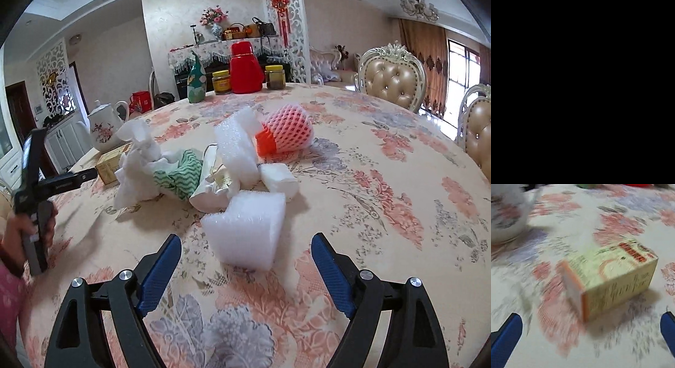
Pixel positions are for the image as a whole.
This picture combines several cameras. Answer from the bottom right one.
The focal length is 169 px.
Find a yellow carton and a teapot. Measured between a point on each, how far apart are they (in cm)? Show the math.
Yellow carton: pixel (611, 279), depth ≈ 15.7 cm
Teapot: pixel (496, 208), depth ≈ 24.3 cm
Offset across the image ≈ 21.4 cm
Depth offset = 24.3 − 15.7 = 8.6 cm
Distance = √(offset across the image² + depth offset²) = √(21.4² + 8.6²) = 23.1 cm
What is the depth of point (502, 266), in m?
0.246
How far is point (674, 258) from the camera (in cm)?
26.1
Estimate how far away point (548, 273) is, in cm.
23.4
